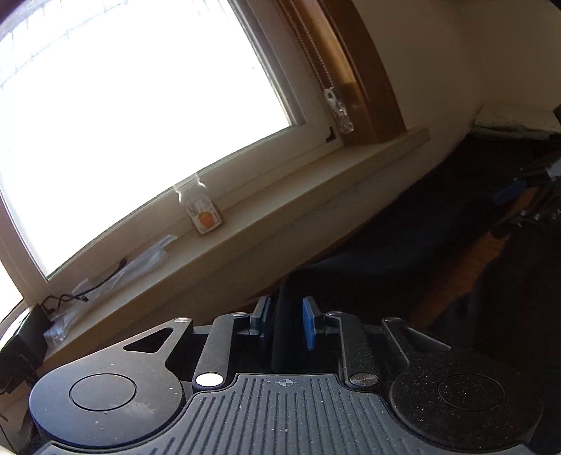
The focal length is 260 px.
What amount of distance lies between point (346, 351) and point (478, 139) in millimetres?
701

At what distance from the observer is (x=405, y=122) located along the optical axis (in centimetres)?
42.9

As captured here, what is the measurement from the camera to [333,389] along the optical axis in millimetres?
57

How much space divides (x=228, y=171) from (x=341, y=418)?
0.42 metres

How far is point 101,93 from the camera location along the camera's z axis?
0.32 metres

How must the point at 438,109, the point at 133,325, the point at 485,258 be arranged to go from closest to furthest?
1. the point at 485,258
2. the point at 133,325
3. the point at 438,109

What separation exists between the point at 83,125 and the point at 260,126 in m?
0.33

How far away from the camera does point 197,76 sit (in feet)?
1.27

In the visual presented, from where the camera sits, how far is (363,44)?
13.77 inches

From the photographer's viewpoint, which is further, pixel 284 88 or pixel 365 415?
pixel 284 88

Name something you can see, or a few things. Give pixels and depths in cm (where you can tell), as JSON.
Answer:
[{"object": "orange label", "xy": [203, 214], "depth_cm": 34.9}, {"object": "cable", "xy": [81, 294]}, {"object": "black garment", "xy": [403, 252]}]

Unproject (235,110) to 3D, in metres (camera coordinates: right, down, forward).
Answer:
(-0.094, -0.232, 0.428)

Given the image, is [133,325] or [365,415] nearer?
[365,415]

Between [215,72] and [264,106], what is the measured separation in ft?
0.38

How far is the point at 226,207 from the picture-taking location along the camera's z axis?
42.6cm

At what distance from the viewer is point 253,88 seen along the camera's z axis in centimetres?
43.3

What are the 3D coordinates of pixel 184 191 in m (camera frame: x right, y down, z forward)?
(-0.143, -0.066, 0.345)

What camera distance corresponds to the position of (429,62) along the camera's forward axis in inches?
17.24
